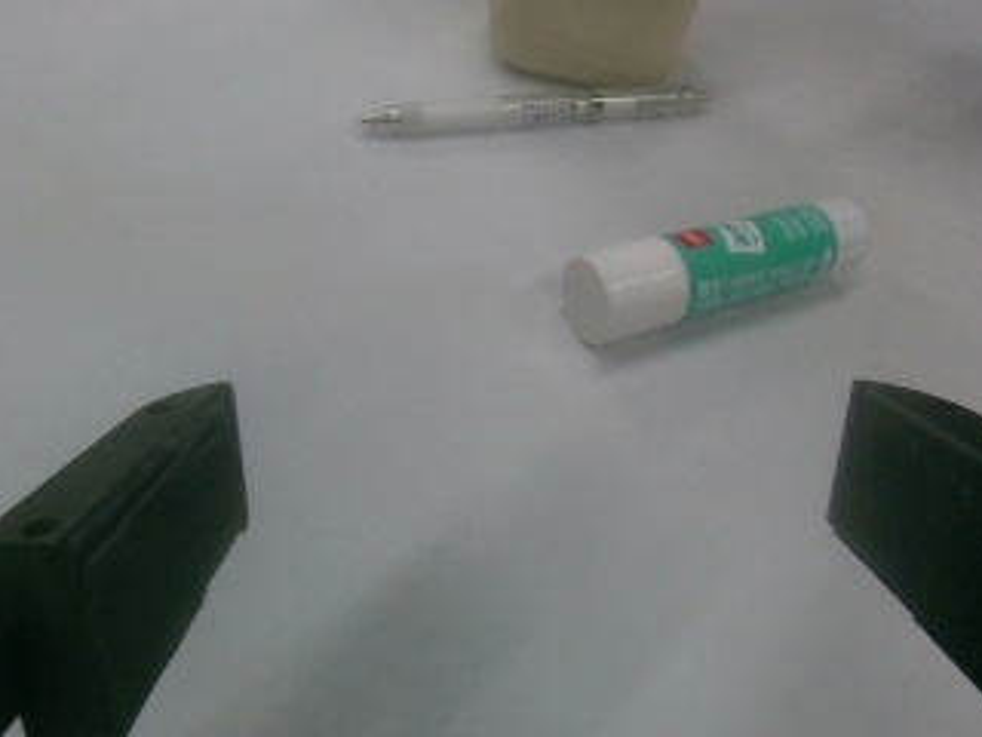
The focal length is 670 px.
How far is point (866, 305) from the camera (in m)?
0.21
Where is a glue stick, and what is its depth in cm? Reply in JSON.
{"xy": [652, 284], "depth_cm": 17.8}
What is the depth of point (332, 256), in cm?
20.6
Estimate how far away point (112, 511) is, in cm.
6.1
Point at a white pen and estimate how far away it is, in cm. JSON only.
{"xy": [575, 105], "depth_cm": 26.0}
